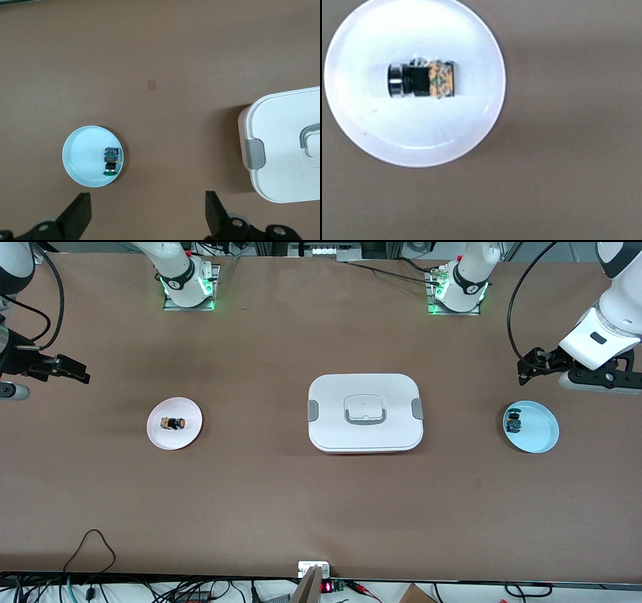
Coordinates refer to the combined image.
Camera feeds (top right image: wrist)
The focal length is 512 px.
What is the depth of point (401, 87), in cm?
50.7
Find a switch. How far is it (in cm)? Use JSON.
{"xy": [421, 79], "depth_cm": 50.6}
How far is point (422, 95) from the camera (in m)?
0.515
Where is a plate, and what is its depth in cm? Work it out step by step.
Position in the image: (364, 118)
Opposite edges: (324, 78), (505, 78)
Size in pixels = 505 − 324 = 181 px
Real size ≈ 18.7 cm
Depth = focal length × real size / size in pixels = 512 × 18.7 / 181 = 52.9 cm
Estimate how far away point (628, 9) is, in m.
0.520
